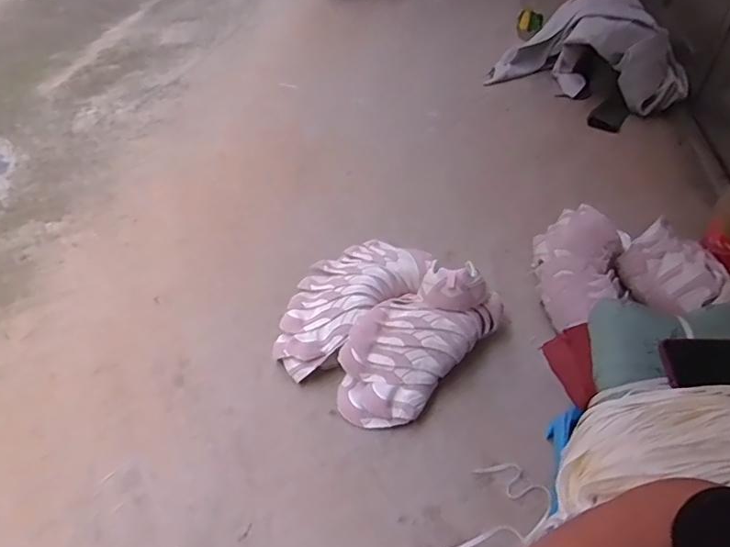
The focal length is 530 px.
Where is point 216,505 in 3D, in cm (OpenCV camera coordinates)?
(-25.9, 40.6, 93.8)

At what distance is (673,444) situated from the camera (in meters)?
0.591

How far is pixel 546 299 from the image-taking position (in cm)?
112.7

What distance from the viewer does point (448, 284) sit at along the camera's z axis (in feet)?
3.428

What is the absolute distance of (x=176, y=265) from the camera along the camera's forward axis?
4.690ft

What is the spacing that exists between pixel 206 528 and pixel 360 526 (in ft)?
0.862

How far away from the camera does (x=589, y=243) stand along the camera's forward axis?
1.179 m

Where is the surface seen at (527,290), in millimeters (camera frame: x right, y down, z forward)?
(414, 43, 1316)

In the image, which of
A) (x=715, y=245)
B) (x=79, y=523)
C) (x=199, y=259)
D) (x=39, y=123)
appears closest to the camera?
(x=79, y=523)

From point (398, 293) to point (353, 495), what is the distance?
0.434m

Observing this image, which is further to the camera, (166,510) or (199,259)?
(199,259)

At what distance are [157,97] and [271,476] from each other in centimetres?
181.5

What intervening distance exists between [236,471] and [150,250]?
2.497 ft

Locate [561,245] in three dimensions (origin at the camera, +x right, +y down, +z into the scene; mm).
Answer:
(456, -65, 1196)

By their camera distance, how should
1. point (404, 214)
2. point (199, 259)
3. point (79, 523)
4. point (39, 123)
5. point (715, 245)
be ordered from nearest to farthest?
point (79, 523)
point (715, 245)
point (199, 259)
point (404, 214)
point (39, 123)

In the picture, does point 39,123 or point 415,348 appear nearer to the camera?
point 415,348

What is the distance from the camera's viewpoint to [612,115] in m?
2.079

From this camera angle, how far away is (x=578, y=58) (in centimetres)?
213.3

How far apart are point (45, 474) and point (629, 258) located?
4.247 feet

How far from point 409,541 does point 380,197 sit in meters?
1.055

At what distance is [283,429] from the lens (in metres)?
1.036

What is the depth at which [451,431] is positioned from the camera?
1014 mm

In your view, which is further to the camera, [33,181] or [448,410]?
[33,181]
